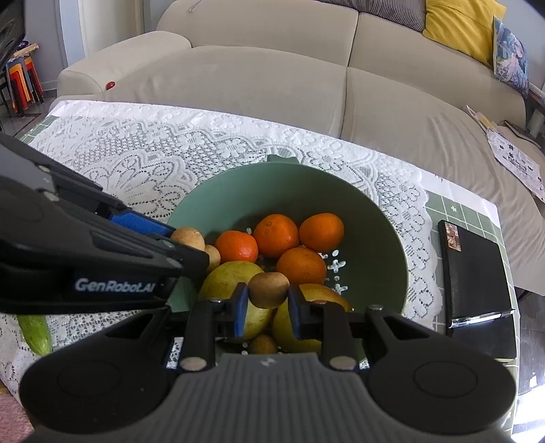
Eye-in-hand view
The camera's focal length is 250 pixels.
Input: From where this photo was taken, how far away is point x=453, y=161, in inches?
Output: 18.6 inches
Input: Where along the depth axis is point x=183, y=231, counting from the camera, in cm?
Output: 16.4 centimetres
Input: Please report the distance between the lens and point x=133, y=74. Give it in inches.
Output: 26.5 inches
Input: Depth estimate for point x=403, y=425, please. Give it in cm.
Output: 3.3 centimetres
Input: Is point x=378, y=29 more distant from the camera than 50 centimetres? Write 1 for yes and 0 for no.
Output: 1
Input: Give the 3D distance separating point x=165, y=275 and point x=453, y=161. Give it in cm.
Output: 64.0 centimetres
